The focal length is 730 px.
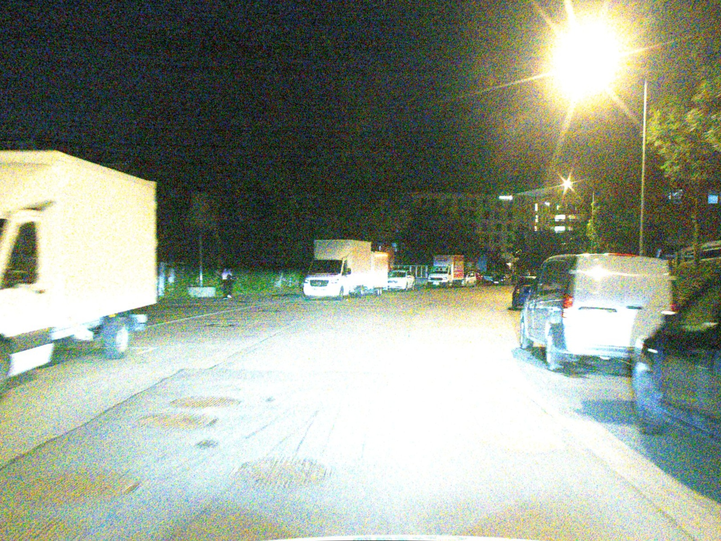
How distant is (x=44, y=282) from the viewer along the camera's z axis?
31.1ft

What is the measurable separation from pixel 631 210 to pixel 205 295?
22.0 m

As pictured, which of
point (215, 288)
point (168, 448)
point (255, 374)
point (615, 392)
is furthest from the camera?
point (215, 288)

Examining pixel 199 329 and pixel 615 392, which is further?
pixel 199 329

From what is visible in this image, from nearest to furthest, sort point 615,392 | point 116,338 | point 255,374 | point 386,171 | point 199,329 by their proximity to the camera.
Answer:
point 615,392, point 255,374, point 116,338, point 199,329, point 386,171

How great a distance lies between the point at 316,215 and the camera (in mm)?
47073

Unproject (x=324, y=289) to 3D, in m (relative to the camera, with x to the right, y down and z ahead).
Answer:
(-1.87, 0.92, 37.88)

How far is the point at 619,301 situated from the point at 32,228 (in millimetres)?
8531

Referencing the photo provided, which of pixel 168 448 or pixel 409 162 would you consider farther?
pixel 409 162

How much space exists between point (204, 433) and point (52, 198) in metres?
4.25

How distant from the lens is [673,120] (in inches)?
963

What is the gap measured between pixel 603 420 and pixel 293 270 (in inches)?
1590

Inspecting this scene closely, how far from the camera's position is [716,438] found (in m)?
5.90

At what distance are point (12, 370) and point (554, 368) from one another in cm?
799

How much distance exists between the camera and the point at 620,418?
8452 millimetres

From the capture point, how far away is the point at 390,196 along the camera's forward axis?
5696 cm

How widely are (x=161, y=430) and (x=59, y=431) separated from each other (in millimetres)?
974

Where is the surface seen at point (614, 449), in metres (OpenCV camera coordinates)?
(2.38, 1.59, 6.79)

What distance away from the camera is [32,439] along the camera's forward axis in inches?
270

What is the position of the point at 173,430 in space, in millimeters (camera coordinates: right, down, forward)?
(-1862, 1515, 7286)

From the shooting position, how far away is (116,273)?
11.9m

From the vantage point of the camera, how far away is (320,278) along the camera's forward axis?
38.4m

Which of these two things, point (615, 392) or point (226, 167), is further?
point (226, 167)
